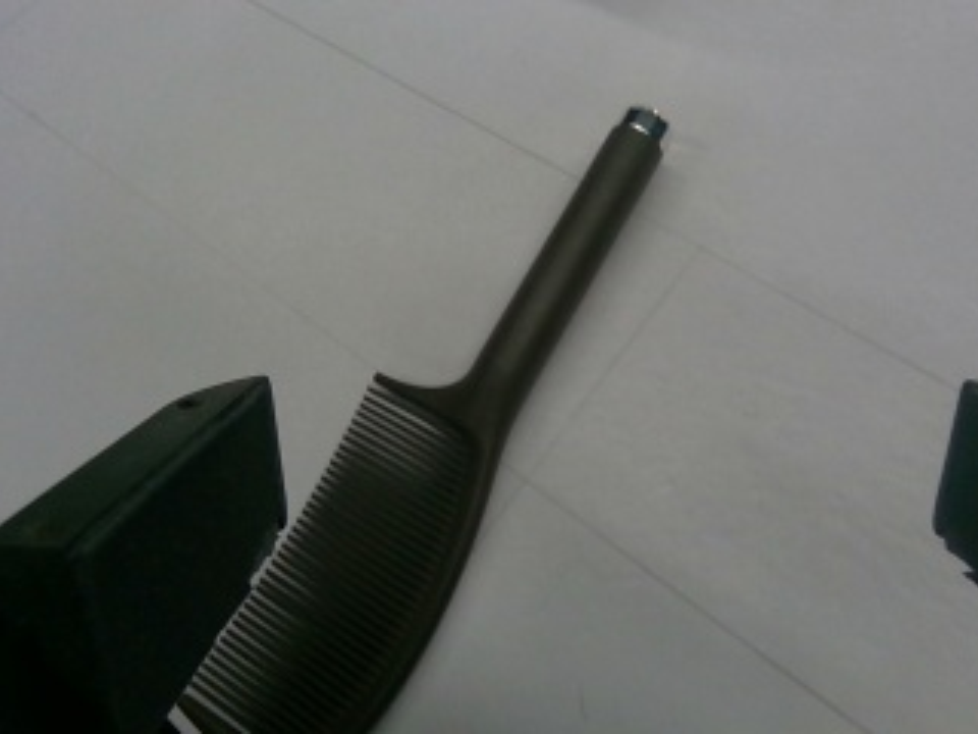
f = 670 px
Please estimate the real-world length of the handle, taking its longest visible dimension.
(1) 2.4 centimetres
(2) 11.3 centimetres
(3) 5.2 centimetres
(4) 24.2 centimetres
Answer: 2
Width of the handle please.
(1) 2.7 centimetres
(2) 1.7 centimetres
Answer: 2
Depth estimate for the handle, please.
(1) 19.2 centimetres
(2) 11.9 centimetres
Answer: 1
